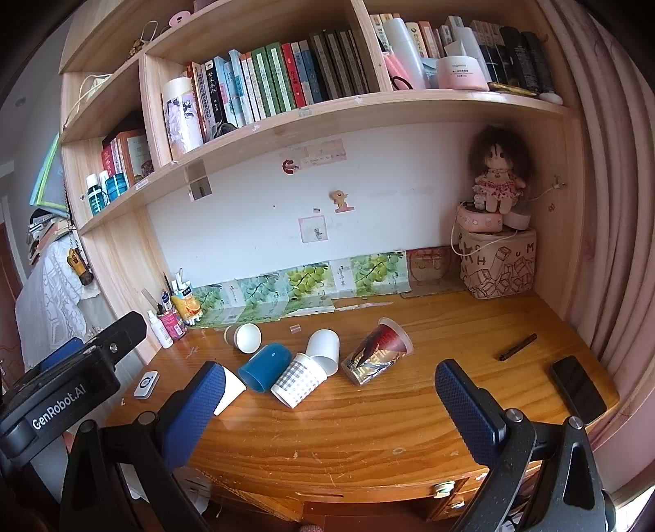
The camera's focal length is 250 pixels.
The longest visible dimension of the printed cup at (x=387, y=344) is 12 centimeters.
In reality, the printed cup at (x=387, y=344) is 7 centimeters wide.
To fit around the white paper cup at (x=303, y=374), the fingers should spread 6 centimeters.
